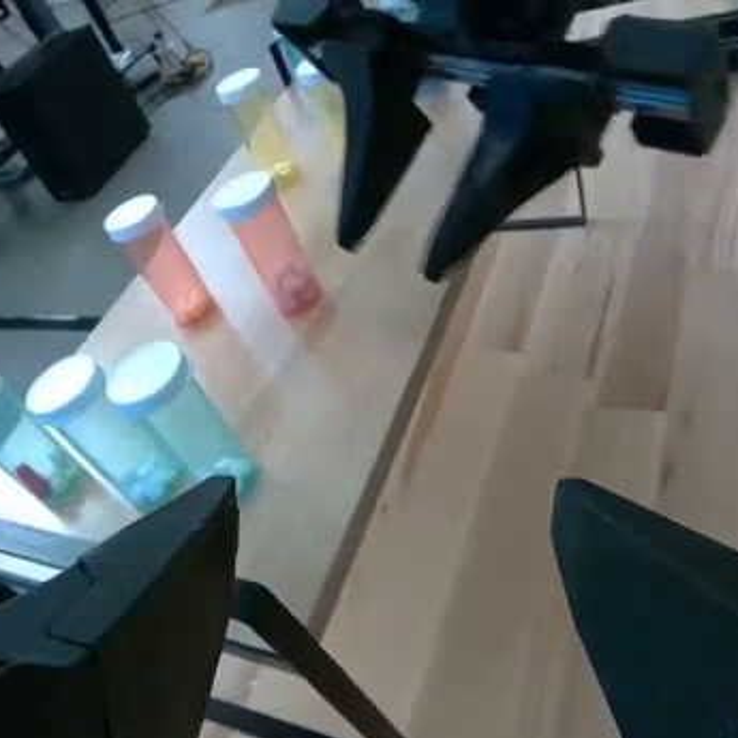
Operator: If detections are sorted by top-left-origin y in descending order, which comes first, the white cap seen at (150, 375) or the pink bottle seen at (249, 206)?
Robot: the white cap
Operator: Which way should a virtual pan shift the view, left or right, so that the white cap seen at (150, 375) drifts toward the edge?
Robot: right
